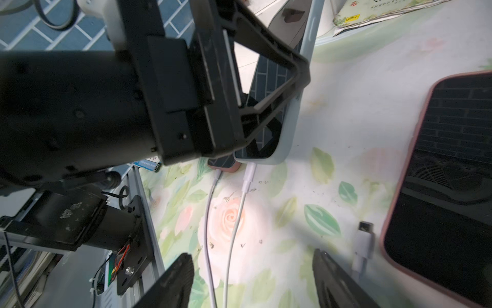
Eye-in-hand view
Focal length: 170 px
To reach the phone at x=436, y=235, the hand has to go right.
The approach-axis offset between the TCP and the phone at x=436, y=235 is 0.5 inches.
